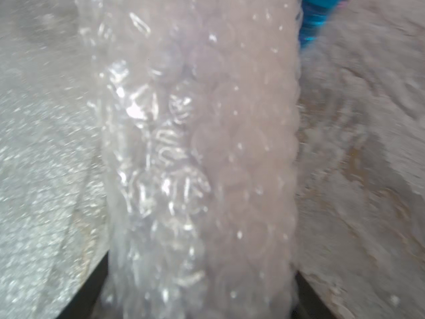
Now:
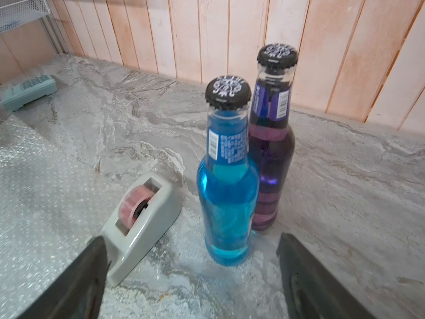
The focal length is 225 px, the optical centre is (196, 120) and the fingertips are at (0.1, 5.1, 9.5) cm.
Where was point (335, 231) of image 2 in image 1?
[406, 13]
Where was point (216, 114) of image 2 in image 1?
out of view
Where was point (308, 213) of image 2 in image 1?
out of view
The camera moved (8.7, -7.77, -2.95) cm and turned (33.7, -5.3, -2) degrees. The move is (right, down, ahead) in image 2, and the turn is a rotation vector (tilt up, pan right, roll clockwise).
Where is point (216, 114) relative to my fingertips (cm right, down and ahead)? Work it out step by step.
Match in image 1: out of view, so can't triangulate
Depth by eye ≈ 13.7 cm
Right of the camera = (x − centre x) × depth ÷ focal length = (216 − 196) × 13.7 ÷ 225 = 1.2 cm
Down from the camera = (y − centre y) × depth ÷ focal length = (114 − 120) × 13.7 ÷ 225 = -0.4 cm
From the fingertips = (right, down, depth) − fingertips = (1.2, -0.4, 13.7) − (0.1, 5.1, 9.5) = (1.1, -5.5, 4.2) cm
Between the fingers? no
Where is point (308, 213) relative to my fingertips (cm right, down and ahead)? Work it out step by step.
Match in image 1: out of view, so can't triangulate
Depth by eye ≈ 28.8 cm
Right of the camera ≈ 14.5 cm
Down from the camera ≈ 11.2 cm
From the fingertips = (right, down, depth) − fingertips = (14.5, 11.2, 28.8) − (0.1, 5.1, 9.5) = (14.4, 6.1, 19.3) cm
Between the fingers? no
